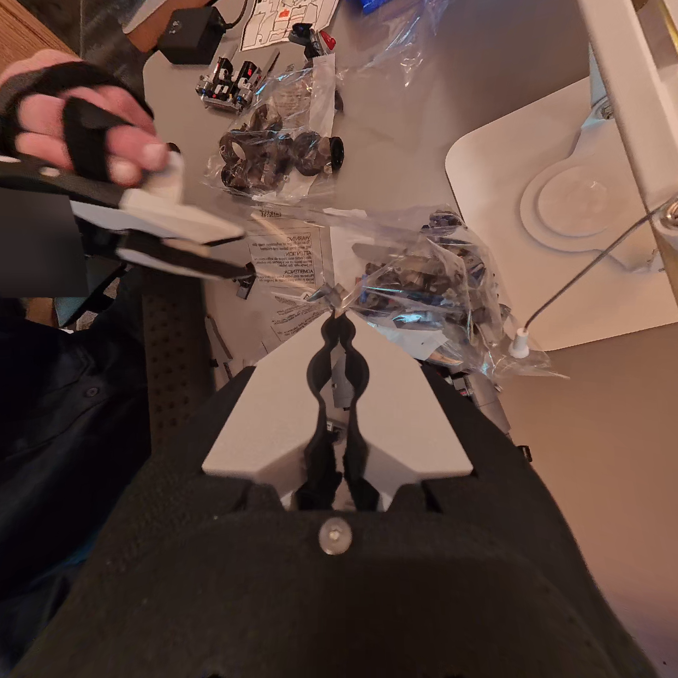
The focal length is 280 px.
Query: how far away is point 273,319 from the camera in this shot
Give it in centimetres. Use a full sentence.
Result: Point 273,319 lies at roughly 34.2 centimetres from the camera.
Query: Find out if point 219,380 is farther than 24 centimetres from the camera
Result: Yes.
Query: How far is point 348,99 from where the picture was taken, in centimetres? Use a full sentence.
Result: Point 348,99 has a depth from the camera of 35.0 centimetres.
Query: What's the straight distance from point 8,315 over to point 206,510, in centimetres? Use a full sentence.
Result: The Euclidean distance from point 8,315 to point 206,510 measures 51.7 centimetres.
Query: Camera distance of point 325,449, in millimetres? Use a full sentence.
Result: Point 325,449 is at a depth of 286 millimetres.
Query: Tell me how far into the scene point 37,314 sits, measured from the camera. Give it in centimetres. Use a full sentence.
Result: The camera is separated from point 37,314 by 100.6 centimetres.
